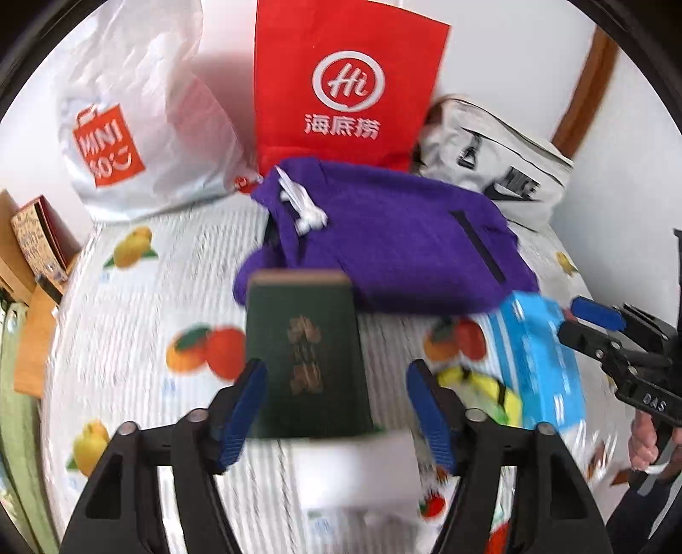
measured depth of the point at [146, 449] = 0.057 m
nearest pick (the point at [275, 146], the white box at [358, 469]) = The white box at [358, 469]
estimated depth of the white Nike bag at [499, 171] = 0.333 m
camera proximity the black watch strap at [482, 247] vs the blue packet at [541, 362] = The blue packet
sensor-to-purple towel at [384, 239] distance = 0.309 m
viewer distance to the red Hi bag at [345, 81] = 0.234 m
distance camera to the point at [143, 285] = 0.230 m
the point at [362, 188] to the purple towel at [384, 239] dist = 0.096 m
